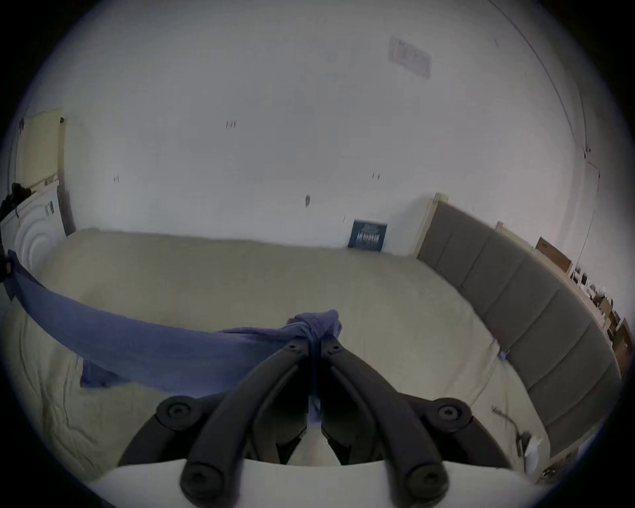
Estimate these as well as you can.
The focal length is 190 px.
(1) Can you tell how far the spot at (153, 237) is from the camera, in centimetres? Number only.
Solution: 62.5
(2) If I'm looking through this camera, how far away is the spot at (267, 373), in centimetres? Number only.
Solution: 6.8
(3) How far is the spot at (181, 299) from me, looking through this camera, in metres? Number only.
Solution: 0.393
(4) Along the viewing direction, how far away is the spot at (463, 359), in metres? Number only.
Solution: 0.334
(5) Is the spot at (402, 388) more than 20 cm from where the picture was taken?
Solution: yes
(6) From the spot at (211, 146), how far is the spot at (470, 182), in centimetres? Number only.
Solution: 128.7
